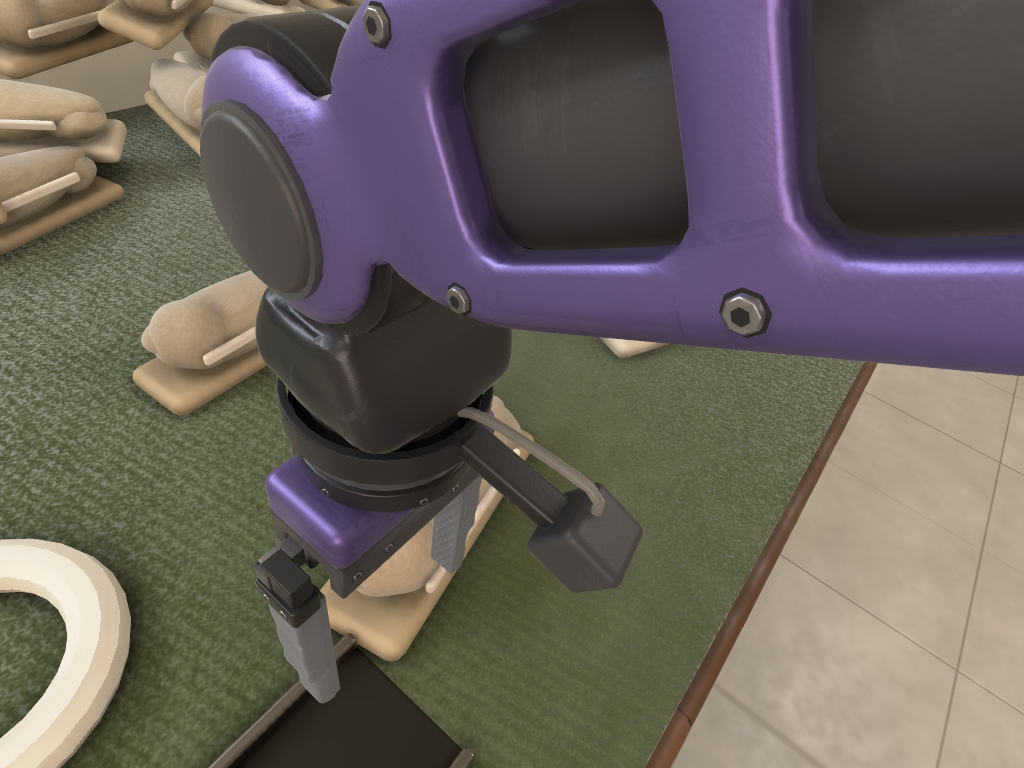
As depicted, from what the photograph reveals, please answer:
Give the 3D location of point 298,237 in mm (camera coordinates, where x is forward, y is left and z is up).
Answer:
(119, 42, 29)

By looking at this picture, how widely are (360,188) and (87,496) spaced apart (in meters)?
0.63

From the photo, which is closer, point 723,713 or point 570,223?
point 570,223

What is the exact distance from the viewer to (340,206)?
0.11 metres

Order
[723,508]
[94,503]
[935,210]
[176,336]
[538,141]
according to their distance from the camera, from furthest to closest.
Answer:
[723,508] → [176,336] → [94,503] → [538,141] → [935,210]

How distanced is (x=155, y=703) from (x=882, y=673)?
1.42 m

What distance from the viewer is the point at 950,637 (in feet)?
4.61

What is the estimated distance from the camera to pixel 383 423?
161 millimetres

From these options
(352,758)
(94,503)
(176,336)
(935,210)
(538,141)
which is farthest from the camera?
(176,336)

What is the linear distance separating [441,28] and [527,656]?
0.54 meters

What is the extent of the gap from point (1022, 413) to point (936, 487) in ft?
1.98

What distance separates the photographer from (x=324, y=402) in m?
0.16

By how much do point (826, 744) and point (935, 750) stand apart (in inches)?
9.11

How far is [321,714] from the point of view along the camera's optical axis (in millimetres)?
483

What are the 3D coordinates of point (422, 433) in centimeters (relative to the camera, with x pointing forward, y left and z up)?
(17.6, 2.6, -1.4)

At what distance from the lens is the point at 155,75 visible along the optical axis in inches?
39.32

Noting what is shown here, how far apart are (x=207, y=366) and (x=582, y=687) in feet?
1.67

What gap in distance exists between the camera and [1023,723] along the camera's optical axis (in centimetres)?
128.6

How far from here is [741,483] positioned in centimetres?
71.4

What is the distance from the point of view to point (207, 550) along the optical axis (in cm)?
56.6

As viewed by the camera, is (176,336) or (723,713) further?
(723,713)

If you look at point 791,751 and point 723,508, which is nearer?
point 723,508

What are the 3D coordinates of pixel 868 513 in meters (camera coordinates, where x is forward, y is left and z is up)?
(1.631, -0.953, -0.346)
